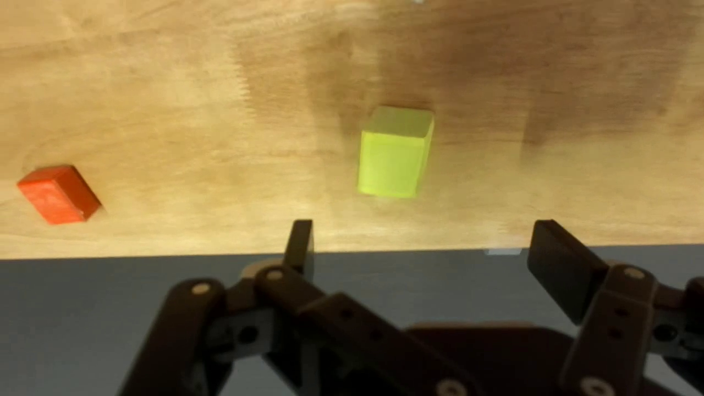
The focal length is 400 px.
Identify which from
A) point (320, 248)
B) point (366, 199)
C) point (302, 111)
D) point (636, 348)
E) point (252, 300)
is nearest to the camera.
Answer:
point (636, 348)

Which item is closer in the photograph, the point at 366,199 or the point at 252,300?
the point at 252,300

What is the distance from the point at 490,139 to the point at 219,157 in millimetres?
151

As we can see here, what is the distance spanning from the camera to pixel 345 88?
200mm

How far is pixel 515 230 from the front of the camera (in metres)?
0.24

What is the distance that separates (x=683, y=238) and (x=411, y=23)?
0.20 meters

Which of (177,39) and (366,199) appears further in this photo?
(366,199)

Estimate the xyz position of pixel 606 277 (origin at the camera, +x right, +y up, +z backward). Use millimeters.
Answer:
(73, -22, -116)

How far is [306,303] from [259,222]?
17.3 centimetres

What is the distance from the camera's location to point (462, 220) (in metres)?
0.24

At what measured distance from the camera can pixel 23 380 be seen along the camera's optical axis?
18.09 inches

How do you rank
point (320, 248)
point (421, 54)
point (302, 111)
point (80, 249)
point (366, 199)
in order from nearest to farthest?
1. point (421, 54)
2. point (302, 111)
3. point (366, 199)
4. point (320, 248)
5. point (80, 249)

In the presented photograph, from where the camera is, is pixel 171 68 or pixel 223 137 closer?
pixel 171 68

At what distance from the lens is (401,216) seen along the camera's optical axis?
9.77 inches

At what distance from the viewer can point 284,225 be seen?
26.2cm

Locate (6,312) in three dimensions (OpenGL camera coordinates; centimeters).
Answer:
(-31.9, -10.3, -37.2)

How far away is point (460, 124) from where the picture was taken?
0.21 metres

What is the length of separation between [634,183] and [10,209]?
392mm

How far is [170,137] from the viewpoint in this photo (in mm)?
229

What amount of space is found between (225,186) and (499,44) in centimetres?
17.0

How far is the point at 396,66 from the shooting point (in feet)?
0.63

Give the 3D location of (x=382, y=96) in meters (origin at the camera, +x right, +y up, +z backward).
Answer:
(0.014, 0.052, -0.201)
